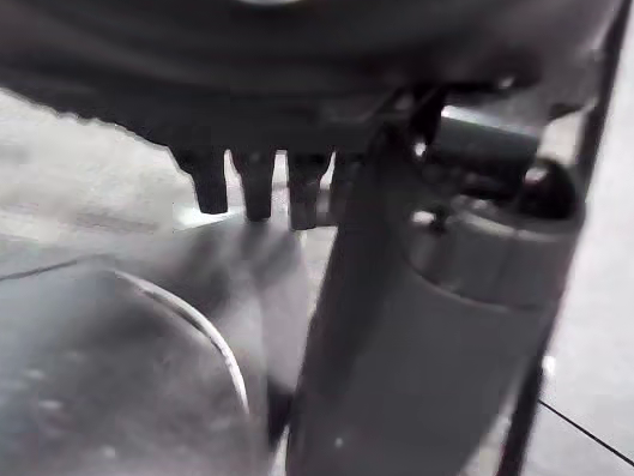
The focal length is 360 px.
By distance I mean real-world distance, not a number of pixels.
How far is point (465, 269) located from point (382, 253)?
0.042 feet

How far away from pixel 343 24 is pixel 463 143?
24 millimetres

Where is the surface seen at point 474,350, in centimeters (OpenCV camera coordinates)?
(2.7, 1.9, 6.3)

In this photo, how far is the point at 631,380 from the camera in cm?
64.7

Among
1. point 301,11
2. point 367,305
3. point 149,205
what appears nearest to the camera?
point 301,11

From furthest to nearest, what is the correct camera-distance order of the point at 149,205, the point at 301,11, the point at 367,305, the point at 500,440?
the point at 500,440 → the point at 149,205 → the point at 367,305 → the point at 301,11

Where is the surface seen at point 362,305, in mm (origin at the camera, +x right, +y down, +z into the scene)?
(9, 13, 70)

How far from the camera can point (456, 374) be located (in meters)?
0.066

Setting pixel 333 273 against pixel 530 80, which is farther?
pixel 333 273

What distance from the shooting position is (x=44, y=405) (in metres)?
0.061

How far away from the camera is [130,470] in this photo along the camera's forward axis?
5.9cm

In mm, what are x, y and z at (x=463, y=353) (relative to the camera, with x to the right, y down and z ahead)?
(25, 20, 63)

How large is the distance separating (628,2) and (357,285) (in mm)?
896

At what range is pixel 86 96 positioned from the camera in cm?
6.0

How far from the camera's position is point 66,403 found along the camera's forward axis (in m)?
0.062

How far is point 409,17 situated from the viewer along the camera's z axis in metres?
0.047

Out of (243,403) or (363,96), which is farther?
(243,403)

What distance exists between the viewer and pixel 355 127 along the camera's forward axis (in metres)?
0.063

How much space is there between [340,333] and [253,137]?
0.146 feet

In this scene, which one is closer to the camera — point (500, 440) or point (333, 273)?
point (333, 273)

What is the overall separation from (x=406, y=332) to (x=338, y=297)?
1.9 centimetres

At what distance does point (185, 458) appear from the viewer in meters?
0.066

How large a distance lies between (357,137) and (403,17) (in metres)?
0.021
